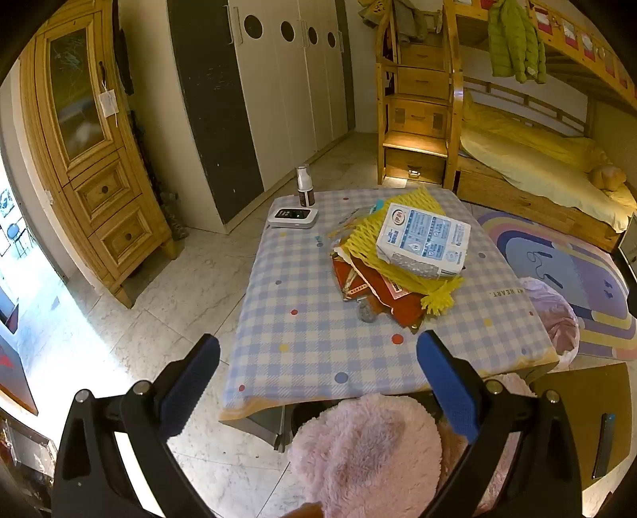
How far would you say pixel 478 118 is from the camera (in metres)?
1.491

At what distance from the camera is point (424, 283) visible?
27.8 cm

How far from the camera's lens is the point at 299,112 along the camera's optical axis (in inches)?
58.66

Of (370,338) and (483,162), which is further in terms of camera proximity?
(483,162)

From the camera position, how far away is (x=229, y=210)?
121.3 centimetres

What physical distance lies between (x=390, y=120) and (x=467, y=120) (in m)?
0.794

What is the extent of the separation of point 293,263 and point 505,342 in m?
0.348

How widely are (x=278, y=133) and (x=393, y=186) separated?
809 mm

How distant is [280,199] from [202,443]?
0.730m

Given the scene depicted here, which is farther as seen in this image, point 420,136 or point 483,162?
point 420,136

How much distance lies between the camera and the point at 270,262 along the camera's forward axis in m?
0.412

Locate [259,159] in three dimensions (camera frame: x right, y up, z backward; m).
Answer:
(-0.336, 0.636, -1.300)

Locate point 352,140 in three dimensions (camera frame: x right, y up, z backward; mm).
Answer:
(365, 1363, -2314)

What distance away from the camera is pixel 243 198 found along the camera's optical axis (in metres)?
1.279

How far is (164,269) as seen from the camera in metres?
1.103

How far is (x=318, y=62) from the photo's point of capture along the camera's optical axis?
1.464 meters

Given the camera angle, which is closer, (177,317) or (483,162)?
(177,317)
